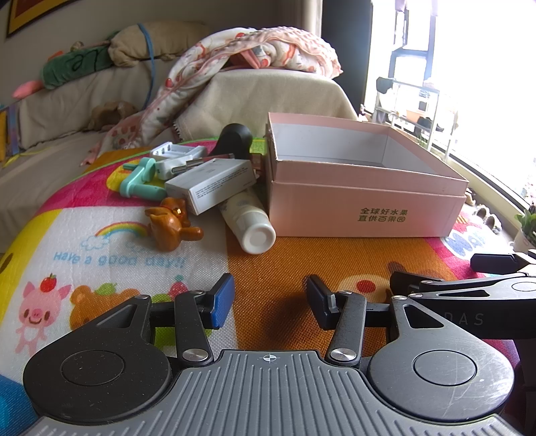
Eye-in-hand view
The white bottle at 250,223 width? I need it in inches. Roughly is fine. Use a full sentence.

For the white bottle at 250,223, the width is 1 inch.

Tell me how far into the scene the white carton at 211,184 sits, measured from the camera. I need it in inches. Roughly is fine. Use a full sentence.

The camera sees the white carton at 211,184 at a depth of 8 inches.

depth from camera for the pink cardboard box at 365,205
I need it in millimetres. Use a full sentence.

The pink cardboard box at 365,205 sits 196 millimetres from the camera.

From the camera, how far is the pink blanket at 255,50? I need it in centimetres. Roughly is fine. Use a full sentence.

The estimated depth of the pink blanket at 255,50 from the camera is 40 centimetres.

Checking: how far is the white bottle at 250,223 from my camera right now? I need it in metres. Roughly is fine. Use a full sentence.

From where the picture was taken, the white bottle at 250,223 is about 0.18 metres away.

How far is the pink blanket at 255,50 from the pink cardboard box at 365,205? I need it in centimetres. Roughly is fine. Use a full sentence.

Measured in 3D, the distance from the pink blanket at 255,50 to the pink cardboard box at 365,205 is 39 centimetres.

